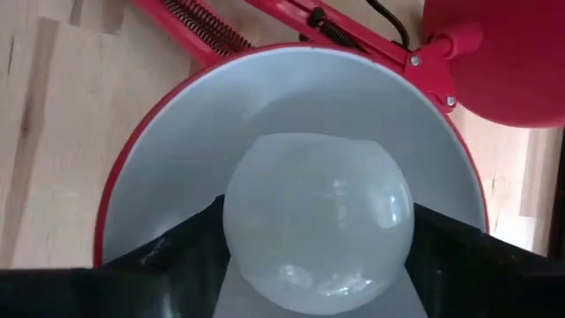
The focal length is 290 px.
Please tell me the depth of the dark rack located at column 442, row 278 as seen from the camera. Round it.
I don't see a dark rack.
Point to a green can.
No green can in view, so I can't say.
